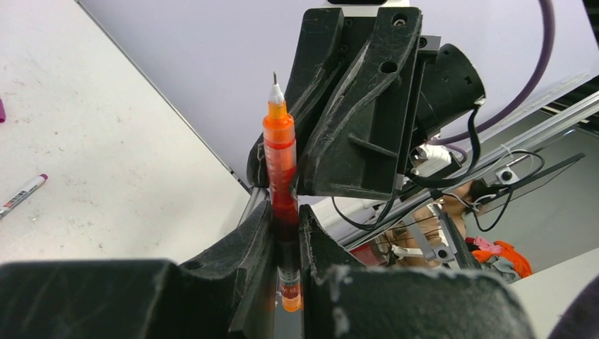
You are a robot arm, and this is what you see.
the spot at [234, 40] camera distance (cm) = 74.0
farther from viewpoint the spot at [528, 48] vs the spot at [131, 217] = spot at [528, 48]
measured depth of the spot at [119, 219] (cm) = 45.3
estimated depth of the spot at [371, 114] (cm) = 15.7
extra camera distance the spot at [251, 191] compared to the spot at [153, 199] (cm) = 33.9
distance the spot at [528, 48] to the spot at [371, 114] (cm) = 79.6
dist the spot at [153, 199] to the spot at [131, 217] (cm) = 6.1
